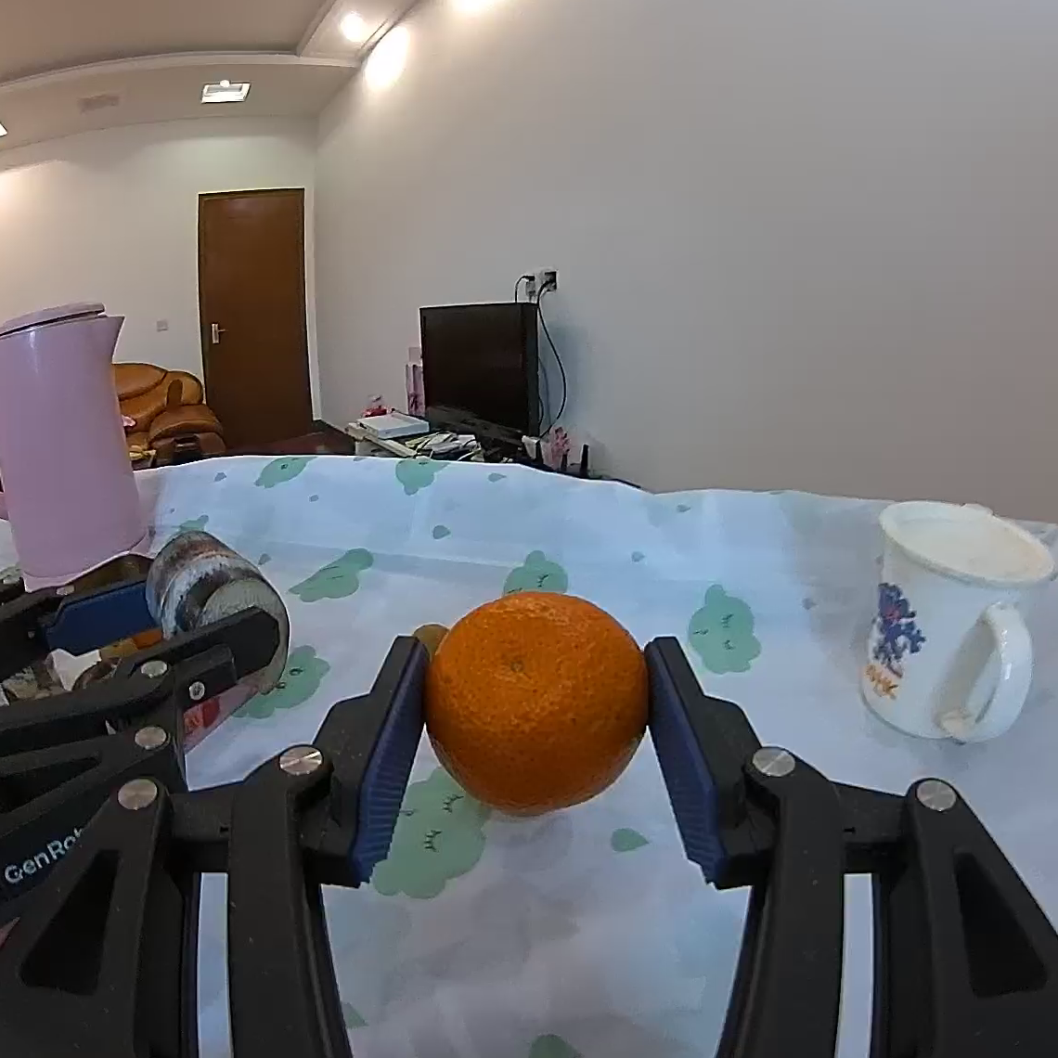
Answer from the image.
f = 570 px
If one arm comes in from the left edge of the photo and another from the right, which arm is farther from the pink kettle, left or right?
Right
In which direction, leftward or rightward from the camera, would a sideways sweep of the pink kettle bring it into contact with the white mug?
Rightward
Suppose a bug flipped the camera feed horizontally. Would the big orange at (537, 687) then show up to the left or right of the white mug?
Right
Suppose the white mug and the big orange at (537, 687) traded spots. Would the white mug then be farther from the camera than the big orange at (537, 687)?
No
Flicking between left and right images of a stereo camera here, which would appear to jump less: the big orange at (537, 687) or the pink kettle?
The pink kettle
